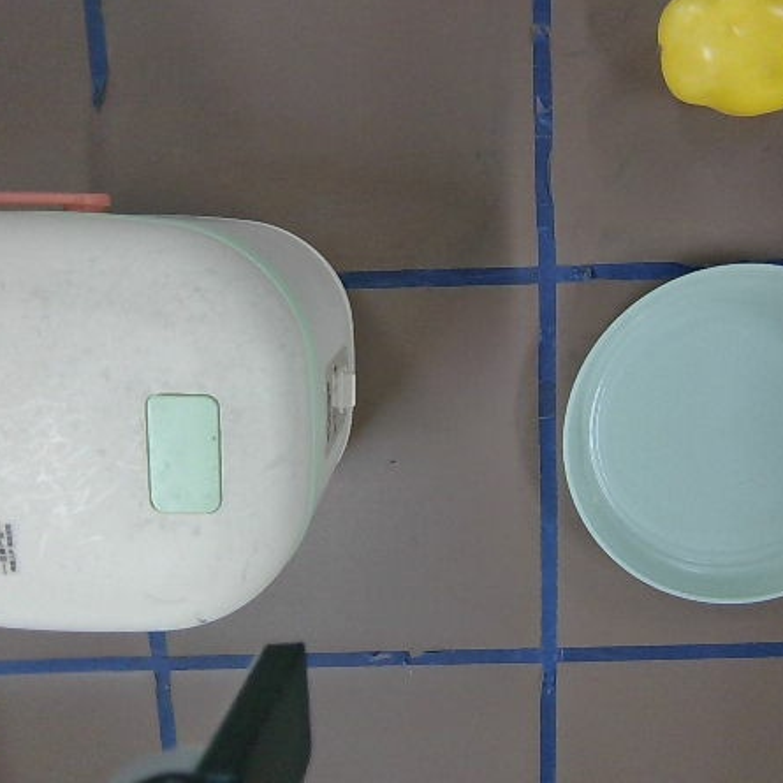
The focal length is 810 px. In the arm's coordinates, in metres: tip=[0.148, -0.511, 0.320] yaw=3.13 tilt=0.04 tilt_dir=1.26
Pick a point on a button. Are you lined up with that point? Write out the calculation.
Button: at (182, 421)
Going straight down, the gripper lands at: (518, 387)
Offset right in the image ~ -0.125 m
Offset up in the image ~ 0.020 m, ignoring height (the point only appears below the landing spot because of the viewpoint)
Image right, in the arm's axes = (cos(yaw), sin(yaw)) = (cos(3.13), sin(3.13)) = (-1.000, 0.012)
Image up, in the arm's axes = (-sin(yaw), cos(yaw)) = (-0.012, -1.000)
Move = offset right * image right + offset up * image up = -0.125 * (-1.000, 0.012) + 0.020 * (-0.012, -1.000) = (0.125, -0.022) m
New position = tip + move = (0.148, -0.511) + (0.125, -0.022) = (0.273, -0.533) m
Length of the move = sqrt(0.125**2 + (-0.022)**2) = 0.127 m
Lined up (within 0.02 m)? 0.127 >= 0.02, so no
